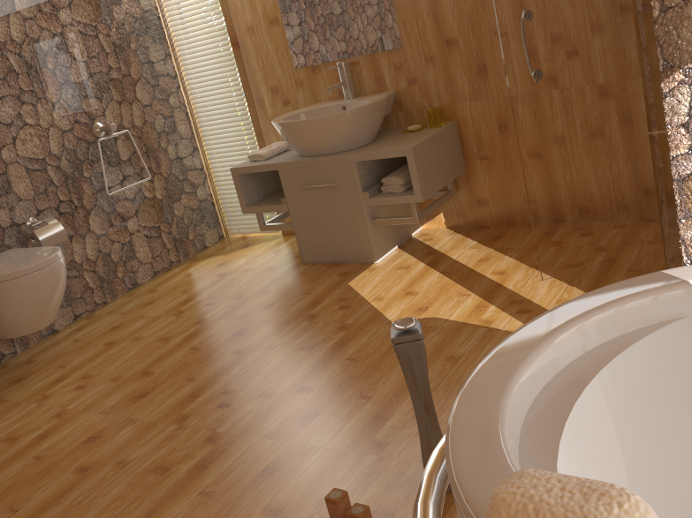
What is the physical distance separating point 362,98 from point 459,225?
2.78 feet

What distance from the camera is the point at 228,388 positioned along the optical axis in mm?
2972

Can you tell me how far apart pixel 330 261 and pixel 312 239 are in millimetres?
149

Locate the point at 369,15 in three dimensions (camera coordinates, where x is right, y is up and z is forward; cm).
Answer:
(12, 125, 399)

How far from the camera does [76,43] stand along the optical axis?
419 centimetres

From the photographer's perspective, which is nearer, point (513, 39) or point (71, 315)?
point (513, 39)

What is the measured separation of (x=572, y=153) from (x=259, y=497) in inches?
70.4

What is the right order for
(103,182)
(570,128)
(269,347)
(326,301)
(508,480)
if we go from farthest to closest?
(103,182), (326,301), (269,347), (570,128), (508,480)

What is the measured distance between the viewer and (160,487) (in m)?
2.42

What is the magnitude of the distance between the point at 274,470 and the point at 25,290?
166 centimetres

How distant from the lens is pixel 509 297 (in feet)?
10.4

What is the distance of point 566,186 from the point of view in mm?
3114

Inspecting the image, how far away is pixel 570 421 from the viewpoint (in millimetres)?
1243

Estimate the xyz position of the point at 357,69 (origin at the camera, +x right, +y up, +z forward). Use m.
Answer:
(0.06, 1.01, 4.15)

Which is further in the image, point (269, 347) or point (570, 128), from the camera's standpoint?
point (269, 347)

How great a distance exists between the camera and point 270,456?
244 centimetres

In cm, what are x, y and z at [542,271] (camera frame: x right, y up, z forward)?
(79, -5, 317)

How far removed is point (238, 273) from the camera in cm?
435

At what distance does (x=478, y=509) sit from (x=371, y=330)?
2291mm

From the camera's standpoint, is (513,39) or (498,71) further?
(498,71)

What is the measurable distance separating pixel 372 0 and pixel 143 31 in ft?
4.82

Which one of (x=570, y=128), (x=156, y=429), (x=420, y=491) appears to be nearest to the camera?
(x=420, y=491)

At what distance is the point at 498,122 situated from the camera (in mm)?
3854
